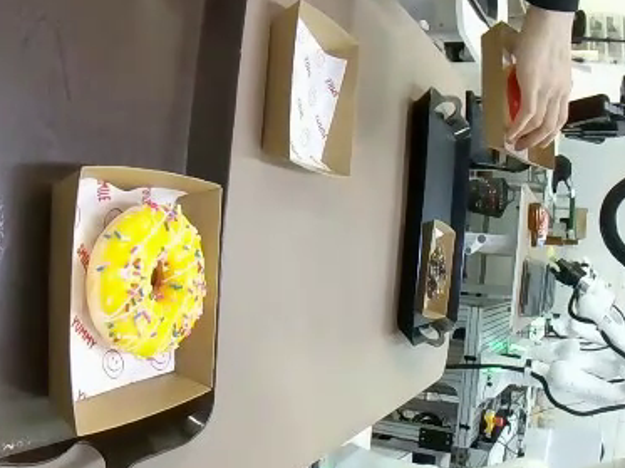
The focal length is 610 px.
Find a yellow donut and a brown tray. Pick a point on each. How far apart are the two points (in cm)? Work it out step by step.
Yellow donut: at (146, 262), depth ~ 33.7 cm
Brown tray: at (34, 32), depth ~ 27.9 cm
Gap across the image ~ 13.5 cm
Depth gap = 33.7 - 27.9 = 5.8 cm
Total distance = sqrt(gap across the image**2 + depth gap**2) = sqrt(13.5**2 + 5.8**2) = 14.7 cm
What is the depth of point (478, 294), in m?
2.807
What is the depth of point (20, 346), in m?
0.301
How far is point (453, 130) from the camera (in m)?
1.068
